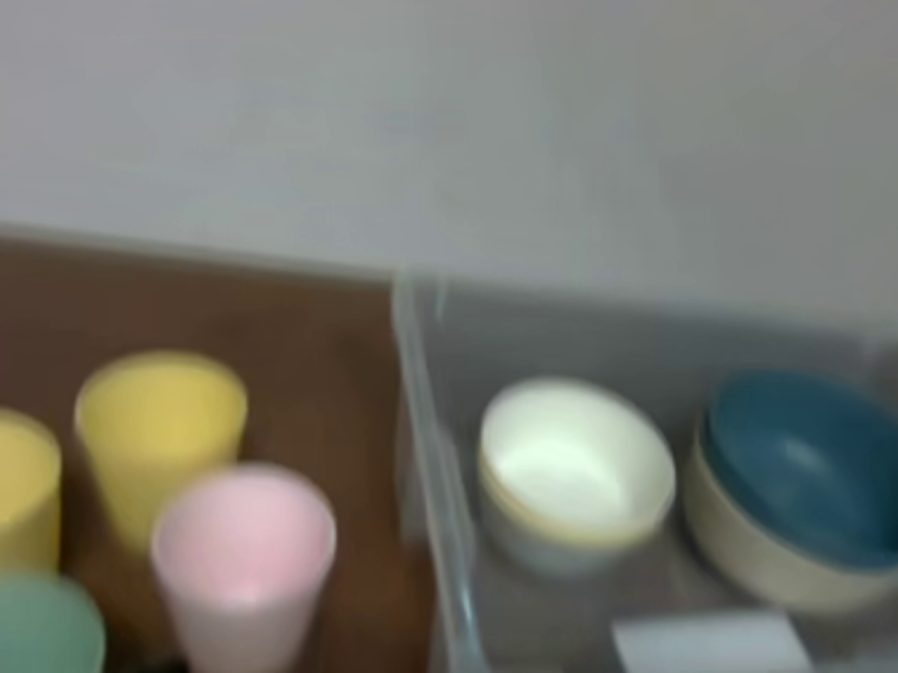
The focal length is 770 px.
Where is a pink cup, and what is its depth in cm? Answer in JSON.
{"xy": [242, 539], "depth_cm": 37.4}
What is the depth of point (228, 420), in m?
0.406
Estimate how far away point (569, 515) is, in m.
0.469
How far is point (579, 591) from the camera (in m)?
0.469
